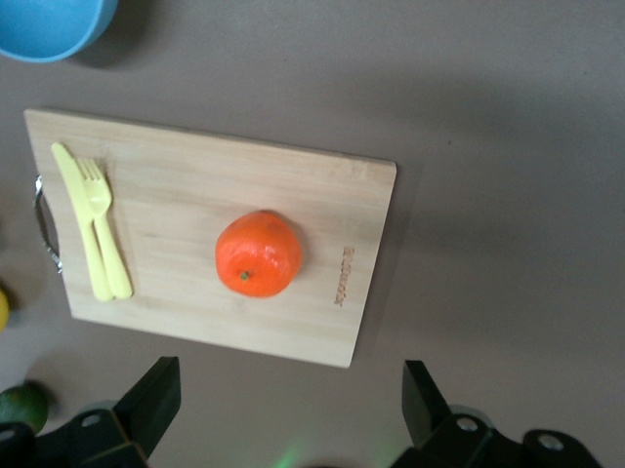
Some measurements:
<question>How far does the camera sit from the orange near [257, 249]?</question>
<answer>Roughly 30.9cm from the viewpoint.</answer>
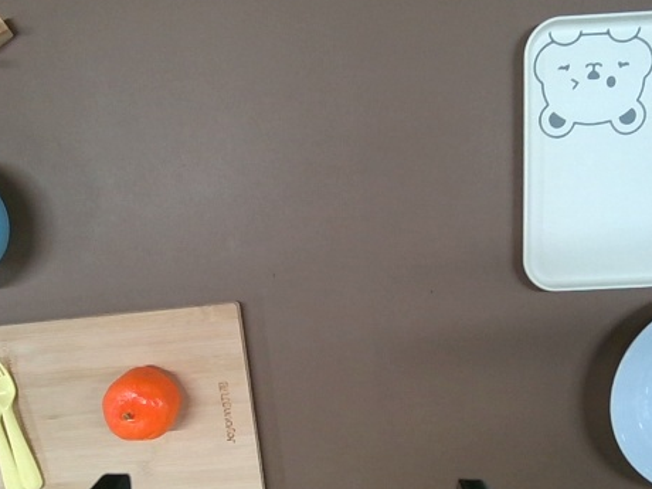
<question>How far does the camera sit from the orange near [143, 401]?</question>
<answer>Roughly 54.0cm from the viewpoint.</answer>
